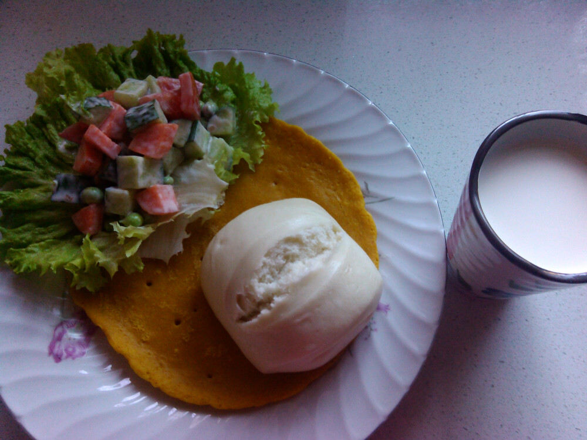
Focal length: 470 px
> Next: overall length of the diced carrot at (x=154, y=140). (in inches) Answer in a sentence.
I make the diced carrot at (x=154, y=140) about 1.0 inches.
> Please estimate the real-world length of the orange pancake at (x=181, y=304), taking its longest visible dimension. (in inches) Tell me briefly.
5.8 inches or so.
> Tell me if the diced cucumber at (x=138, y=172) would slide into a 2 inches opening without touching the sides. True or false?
true
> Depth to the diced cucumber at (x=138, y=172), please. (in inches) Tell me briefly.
9.2 inches, roughly.
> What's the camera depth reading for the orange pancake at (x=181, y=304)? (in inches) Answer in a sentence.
It's 9.5 inches away.
